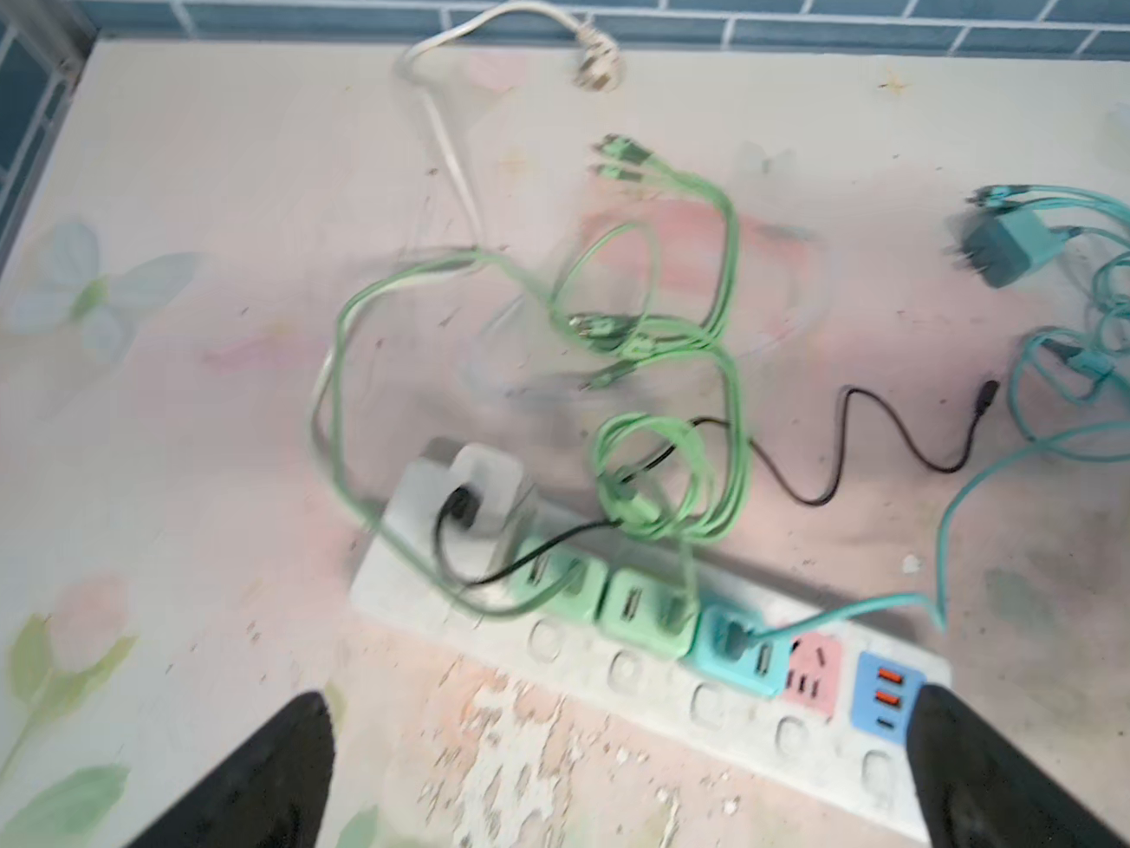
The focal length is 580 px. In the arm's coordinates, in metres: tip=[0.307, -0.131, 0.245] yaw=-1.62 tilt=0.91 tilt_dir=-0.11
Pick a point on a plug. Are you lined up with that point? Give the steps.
Plug: pixel (1009, 243)
Spot straight below the gripper: (570, 686)
Offset right in the image ≈ 0.298 m
Offset up in the image ≈ 0.256 m
Image right, in the arm's axes = (cos(yaw), sin(yaw)) = (cos(-1.62), sin(-1.62)) = (-0.049, -0.999)
Image up, in the arm's axes = (-sin(yaw), cos(yaw)) = (0.999, -0.049)
Move = offset right × image right + offset up × image up = 0.298 × (-0.049, -0.999) + 0.256 × (0.999, -0.049) = (0.241, -0.310) m
Target = tip + move = (0.307, -0.131) + (0.241, -0.310) = (0.548, -0.441) m
Distance to move = √(0.241² + (-0.310)²) = 0.393 m
Lined up (within 0.02 m)? 0.393 ≥ 0.02, so no
